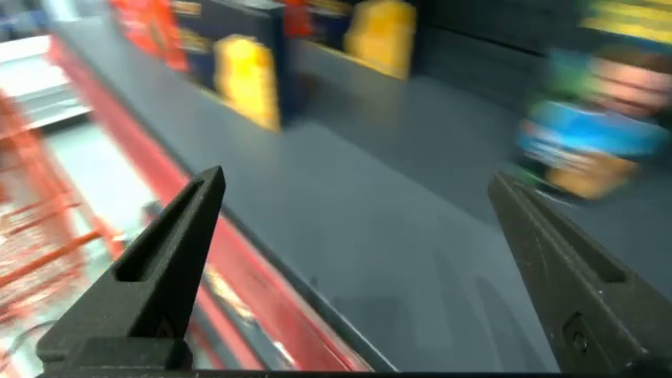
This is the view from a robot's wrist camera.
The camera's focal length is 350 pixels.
**Question:** Work out how far pixel <505, 131> is from the camera's viewpoint. Report lengths in mm. Roughly is fine. Spell it out.
**Answer:** three hundred sixty-four millimetres

**Question:** need distance pixel <534, 336> to the snack bag at <589, 116>
Report lengths in mm. Roughly is fine. Spell it out.
**Answer:** one hundred sixty-seven millimetres

**Question:** distance camera the snack bag at <589, 116>
Report lengths in mm. Roughly is fine. Spell it out.
**Answer:** two hundred fifty-six millimetres

**Question:** Give the range difference of pixel <318, 179> relative to pixel <321, 259>. Report lengths in mm. Roughly is fine. Spell it out.
**Answer:** fifty-eight millimetres

**Question:** Need depth of pixel <611, 142> from the camera. Report lengths in mm. Roughly is fine. Spell it out.
**Answer:** two hundred fifty-seven millimetres

**Question:** Where along the depth axis is pixel <534, 336>, counting from the camera (mm)? Roughly is fine. Spell it out.
**Answer:** two hundred six millimetres

